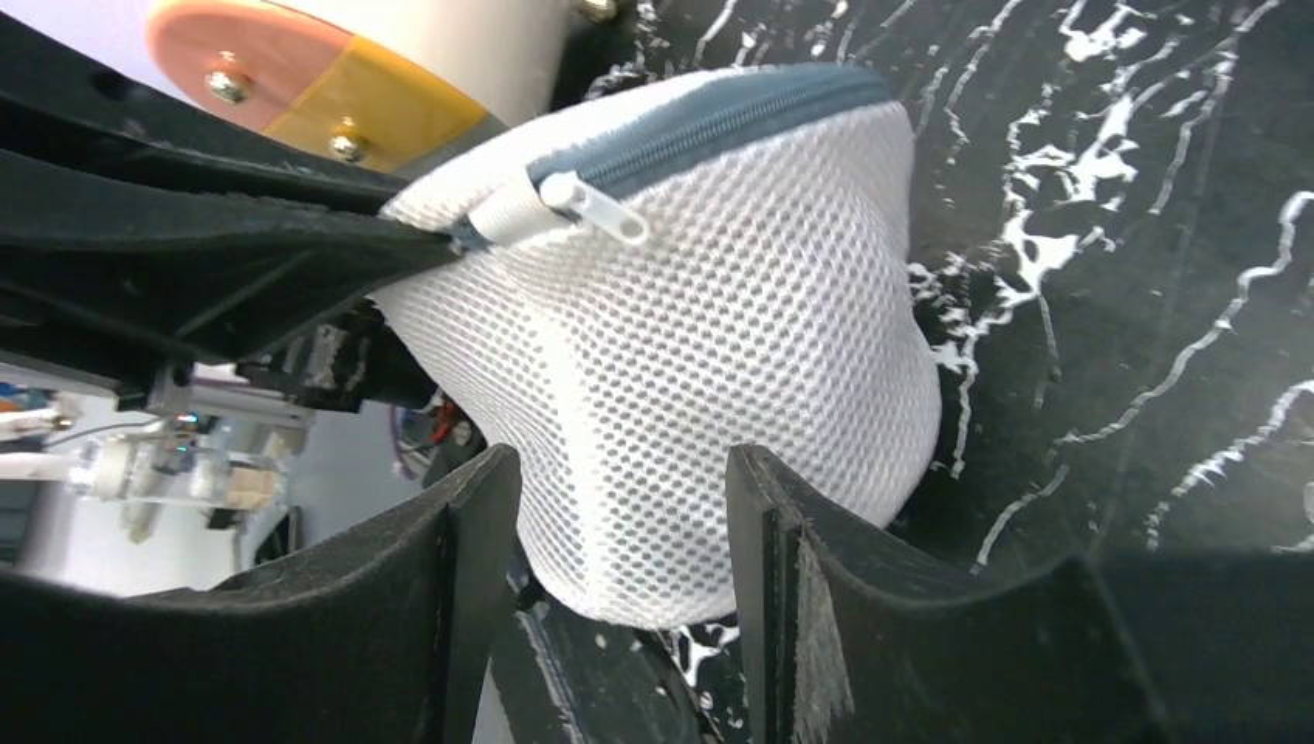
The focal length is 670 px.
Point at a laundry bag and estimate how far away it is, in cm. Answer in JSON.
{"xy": [663, 321], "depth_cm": 16.6}
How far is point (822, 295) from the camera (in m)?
0.164
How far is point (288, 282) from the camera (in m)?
0.183
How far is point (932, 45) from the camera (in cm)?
29.8
